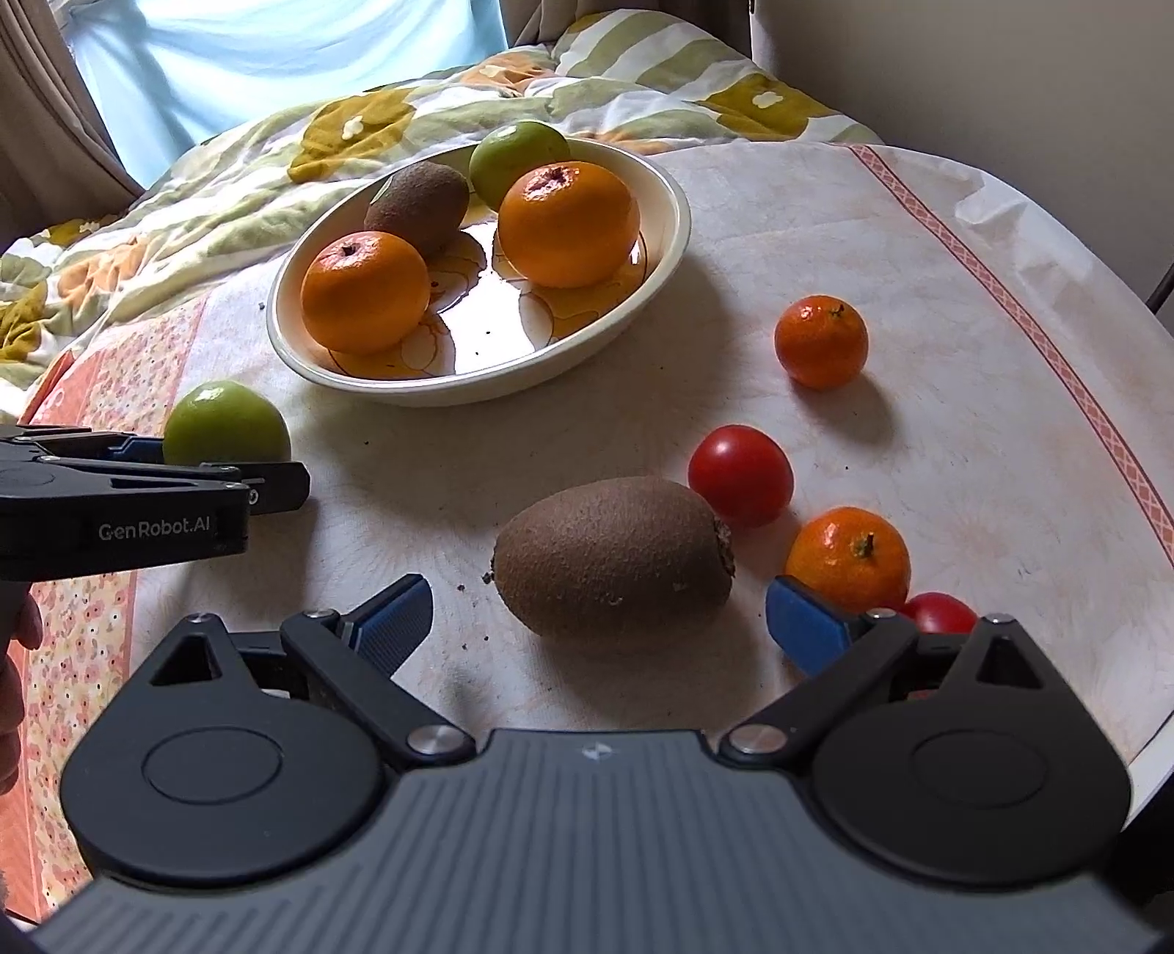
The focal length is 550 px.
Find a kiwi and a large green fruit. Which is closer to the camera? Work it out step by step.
Kiwi: pixel (629, 558), depth ≈ 13.4 cm
Large green fruit: pixel (507, 153), depth ≈ 24.0 cm
Comparison: 13.4 < 24.0
Closer to the camera: kiwi
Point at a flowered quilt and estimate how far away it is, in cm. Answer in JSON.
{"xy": [169, 240], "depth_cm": 69.8}
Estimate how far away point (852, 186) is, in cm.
28.6
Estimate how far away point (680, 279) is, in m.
0.24
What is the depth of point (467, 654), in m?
0.16
